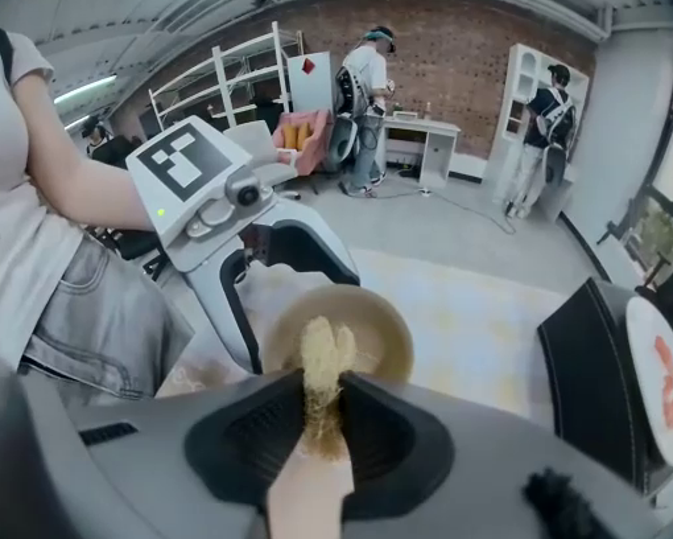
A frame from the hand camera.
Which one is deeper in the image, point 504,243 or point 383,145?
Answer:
Between point 383,145 and point 504,243, the object deeper in the scene is point 383,145.
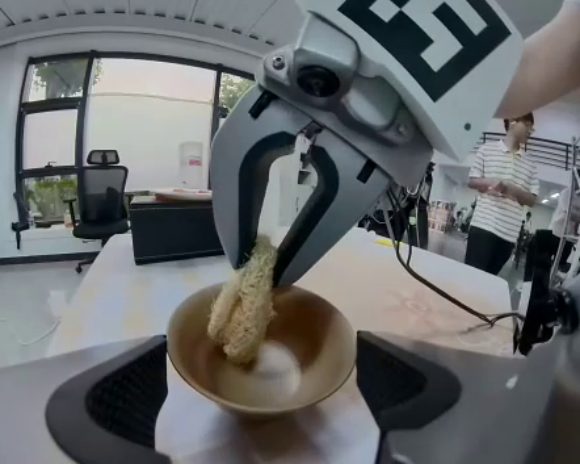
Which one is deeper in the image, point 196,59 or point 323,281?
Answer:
Between point 323,281 and point 196,59, the object deeper in the scene is point 196,59.
